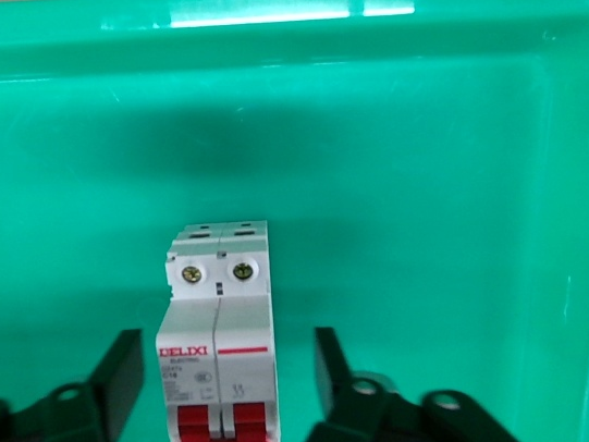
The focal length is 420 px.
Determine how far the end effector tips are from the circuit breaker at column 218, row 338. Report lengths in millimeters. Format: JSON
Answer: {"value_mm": 40}
